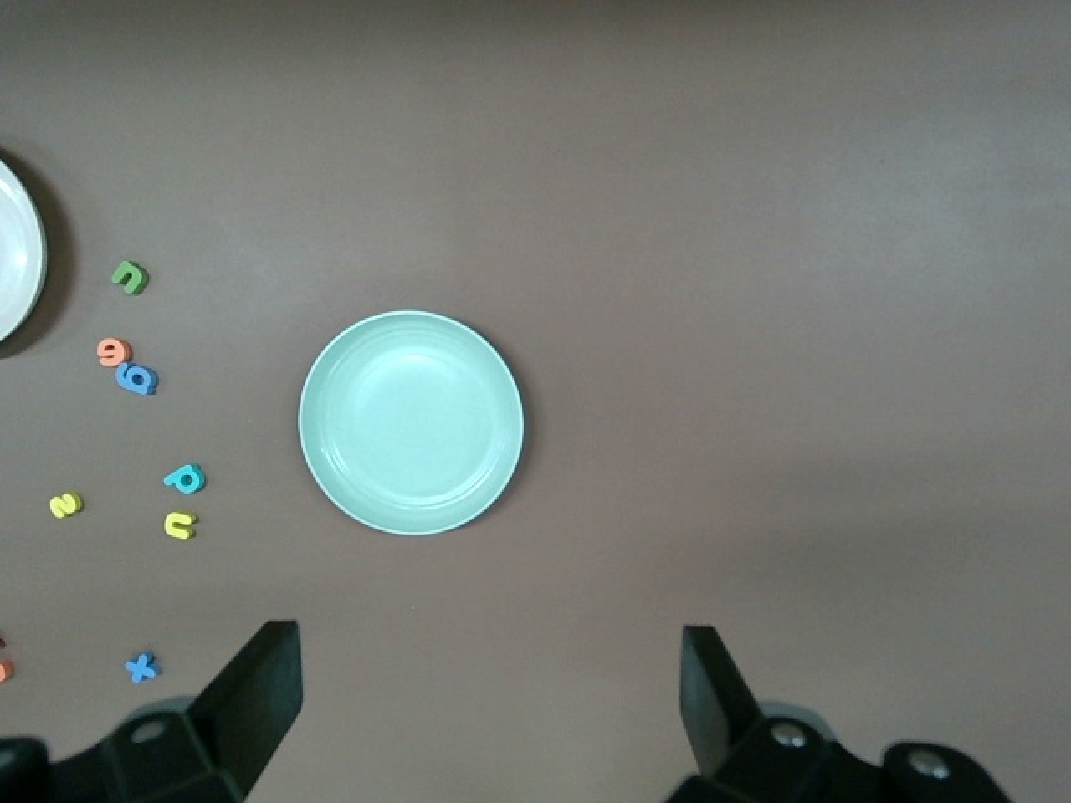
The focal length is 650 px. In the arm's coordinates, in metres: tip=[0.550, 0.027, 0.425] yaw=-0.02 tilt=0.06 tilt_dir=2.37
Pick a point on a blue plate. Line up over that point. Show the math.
Blue plate: pixel (410, 417)
Where the gripper would land: (543, 433)
Error right in the picture ≈ -0.119 m
Error up in the picture ≈ 0.017 m
Picture right, in the arm's axes = (cos(yaw), sin(yaw)) = (cos(-0.02), sin(-0.02)) = (1.000, -0.020)
Picture up, in the arm's axes = (-sin(yaw), cos(yaw)) = (0.020, 1.000)
Move = error right × picture right + error up × picture up = -0.119 × (1.000, -0.020) + 0.017 × (0.020, 1.000) = (-0.119, 0.019) m
Target = tip + move = (0.550, 0.027) + (-0.119, 0.019) = (0.431, 0.046) m
Length of the move = √((-0.119)² + 0.019²) = 0.121 m
Lined up to begin with (within 0.02 m)? 0.121 ≥ 0.02, so no
